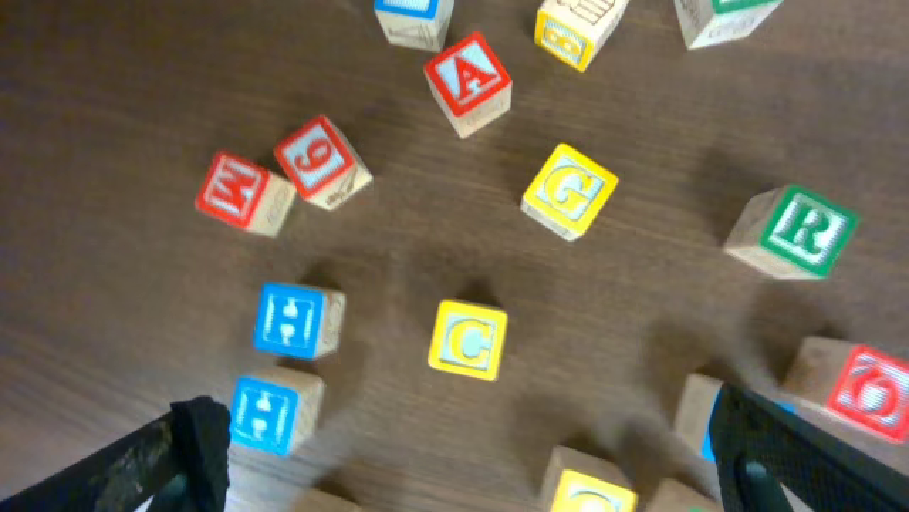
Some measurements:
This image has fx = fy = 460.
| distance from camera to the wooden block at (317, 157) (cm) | 21.5 |
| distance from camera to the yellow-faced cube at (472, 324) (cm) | 20.1 |
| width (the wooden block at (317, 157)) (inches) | 1.3 |
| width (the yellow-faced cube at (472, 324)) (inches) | 1.2 |
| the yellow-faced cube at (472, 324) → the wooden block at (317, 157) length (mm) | 106 |
